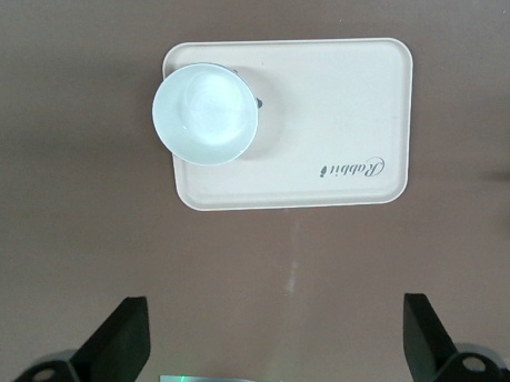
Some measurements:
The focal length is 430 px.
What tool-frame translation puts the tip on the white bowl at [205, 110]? left: 114 millimetres, up: 66 millimetres, forward: 373 millimetres
